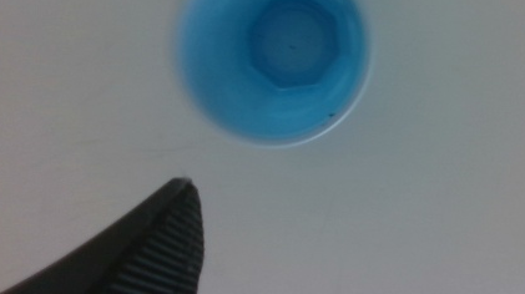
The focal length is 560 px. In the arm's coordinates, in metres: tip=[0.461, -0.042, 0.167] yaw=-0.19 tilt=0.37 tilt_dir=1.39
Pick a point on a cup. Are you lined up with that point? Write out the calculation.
Cup: pixel (273, 46)
Spot straight below the gripper: (355, 143)
Gap right in the image ≈ -0.041 m
Gap up in the image ≈ 0.048 m
Image right, in the arm's axes = (cos(yaw), sin(yaw)) = (cos(-0.19), sin(-0.19)) = (0.982, -0.189)
Image up, in the arm's axes = (-sin(yaw), cos(yaw)) = (0.189, 0.982)
Move = gap right * image right + gap up * image up = -0.041 * (0.982, -0.189) + 0.048 * (0.189, 0.982) = (-0.031, 0.055) m
Target = tip + move = (0.461, -0.042) + (-0.031, 0.055) = (0.430, 0.013) m
Length of the move = sqrt((-0.031)^2 + 0.055^2) = 0.063 m
Lined up (within 0.02 m)? 0.063 >= 0.02, so no
